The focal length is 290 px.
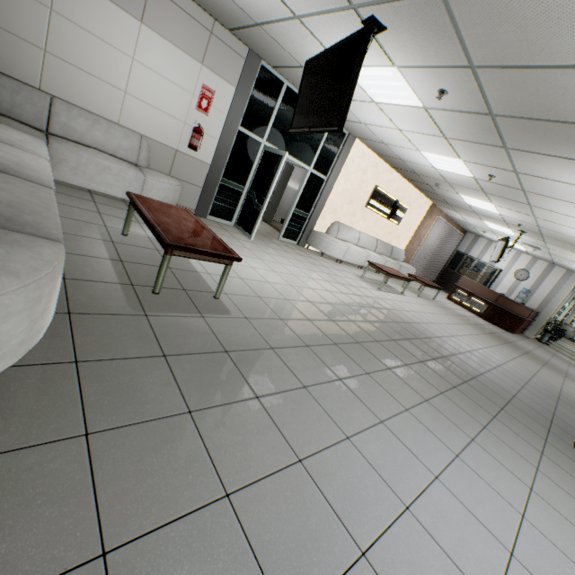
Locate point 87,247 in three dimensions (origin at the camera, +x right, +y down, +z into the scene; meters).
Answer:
(-2.03, -0.41, 2.92)

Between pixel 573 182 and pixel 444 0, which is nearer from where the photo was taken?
pixel 444 0

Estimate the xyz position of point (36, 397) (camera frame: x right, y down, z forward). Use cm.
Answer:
(-120, 53, 137)

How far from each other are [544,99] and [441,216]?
10829 mm

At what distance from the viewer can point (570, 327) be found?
82.3 feet

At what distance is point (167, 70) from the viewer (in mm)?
4820

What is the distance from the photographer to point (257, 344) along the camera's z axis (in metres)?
2.64

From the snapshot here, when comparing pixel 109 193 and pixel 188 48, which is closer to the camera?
pixel 109 193

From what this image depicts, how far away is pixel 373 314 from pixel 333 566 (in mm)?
4280

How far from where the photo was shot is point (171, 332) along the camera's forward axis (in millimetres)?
2256

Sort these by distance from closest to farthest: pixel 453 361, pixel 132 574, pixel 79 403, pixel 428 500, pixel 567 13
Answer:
pixel 132 574
pixel 79 403
pixel 428 500
pixel 567 13
pixel 453 361

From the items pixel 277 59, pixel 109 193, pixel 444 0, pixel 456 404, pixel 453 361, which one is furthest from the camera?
pixel 277 59

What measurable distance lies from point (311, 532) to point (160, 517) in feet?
2.28

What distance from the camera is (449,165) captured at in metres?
6.48

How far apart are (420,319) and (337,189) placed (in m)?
4.32

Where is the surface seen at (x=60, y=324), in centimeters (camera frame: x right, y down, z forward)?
(-146, 24, 185)

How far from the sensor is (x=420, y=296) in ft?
32.8

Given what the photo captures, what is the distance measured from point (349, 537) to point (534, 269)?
16441 millimetres

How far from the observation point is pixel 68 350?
1.69 m

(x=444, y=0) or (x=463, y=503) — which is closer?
(x=463, y=503)

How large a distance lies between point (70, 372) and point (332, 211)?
26.6ft

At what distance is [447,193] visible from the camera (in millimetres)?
9109

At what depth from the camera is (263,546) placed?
4.01 ft
